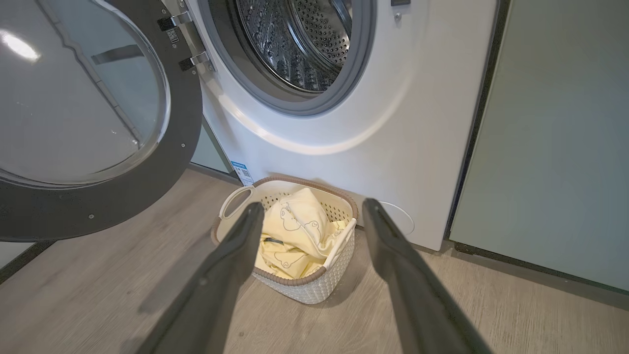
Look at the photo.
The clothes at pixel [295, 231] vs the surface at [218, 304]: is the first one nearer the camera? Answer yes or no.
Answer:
No.
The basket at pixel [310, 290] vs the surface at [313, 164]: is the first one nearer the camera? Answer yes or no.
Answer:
Yes.
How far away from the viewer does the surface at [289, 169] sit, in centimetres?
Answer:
58.8 centimetres.
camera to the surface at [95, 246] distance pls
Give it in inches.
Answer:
32.1 inches.
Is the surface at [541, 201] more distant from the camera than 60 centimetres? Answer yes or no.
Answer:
No.
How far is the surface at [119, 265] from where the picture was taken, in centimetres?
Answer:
72.5 centimetres.
